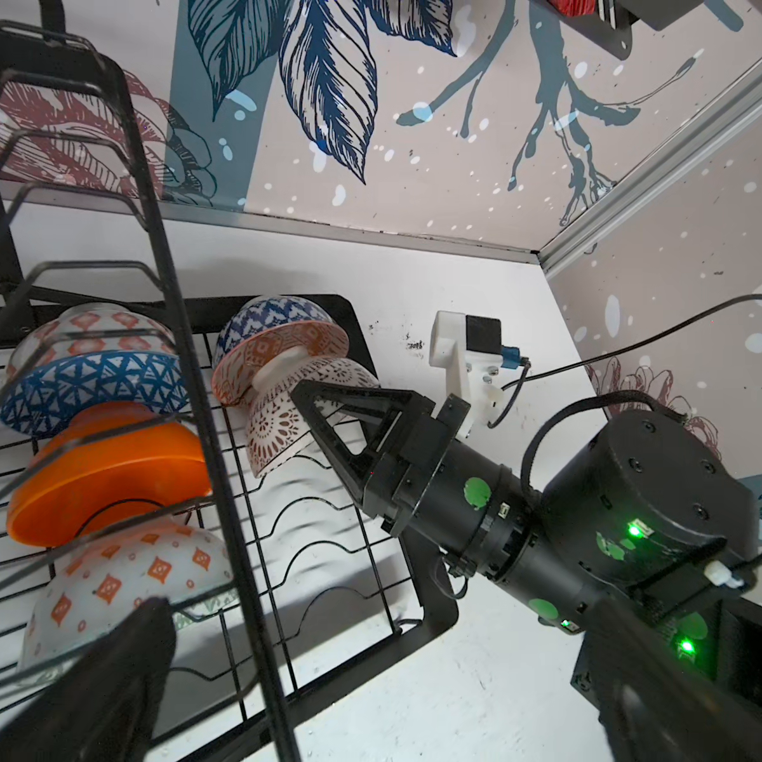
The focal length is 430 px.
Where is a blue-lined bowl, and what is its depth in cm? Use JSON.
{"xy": [91, 379], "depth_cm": 25.4}
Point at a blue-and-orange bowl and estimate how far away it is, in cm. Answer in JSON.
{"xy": [278, 347], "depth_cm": 33.0}
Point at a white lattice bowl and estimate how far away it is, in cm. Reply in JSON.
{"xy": [291, 430], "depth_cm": 27.8}
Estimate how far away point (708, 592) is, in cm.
17.5
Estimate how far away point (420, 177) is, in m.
0.561
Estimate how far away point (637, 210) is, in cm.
68.6
